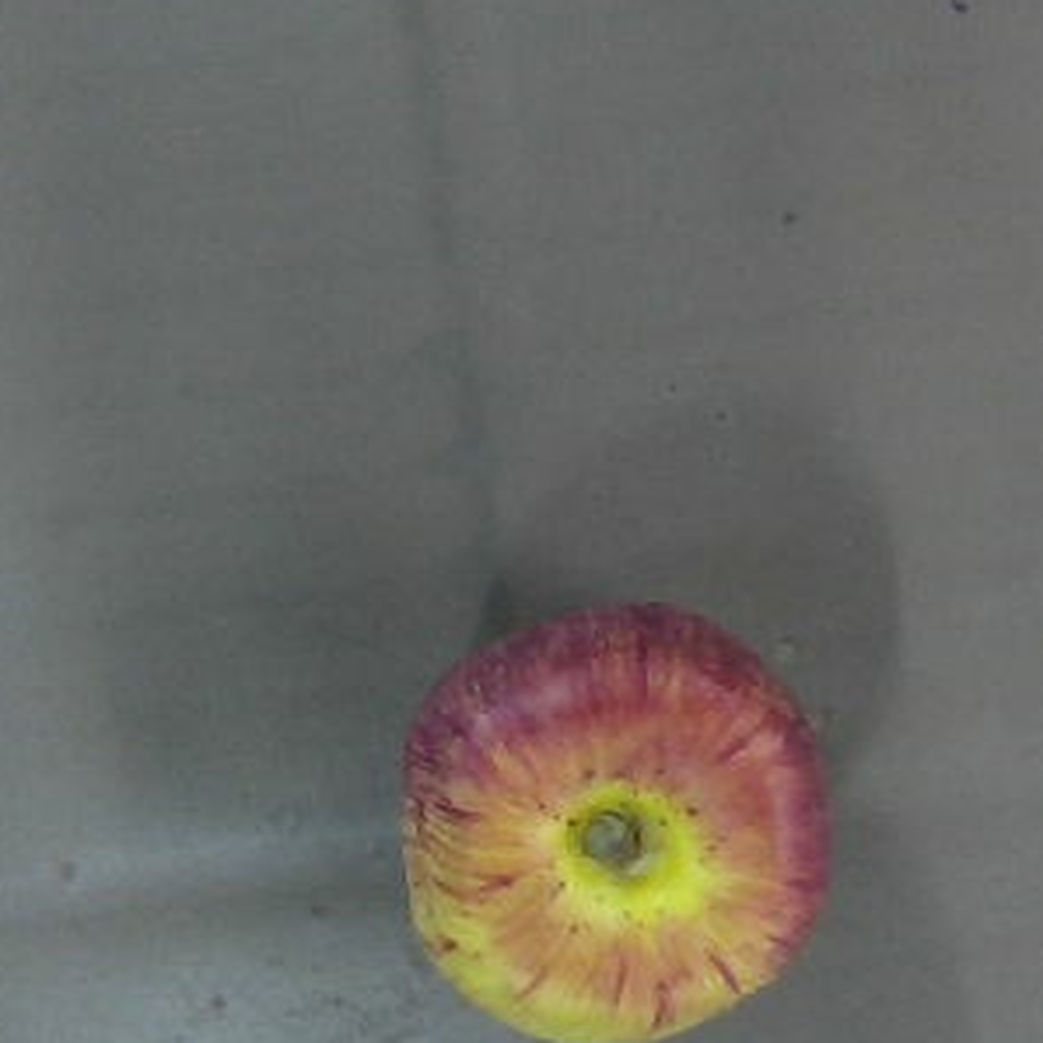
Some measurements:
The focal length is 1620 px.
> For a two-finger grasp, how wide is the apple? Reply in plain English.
The apple has a width of 64 mm.
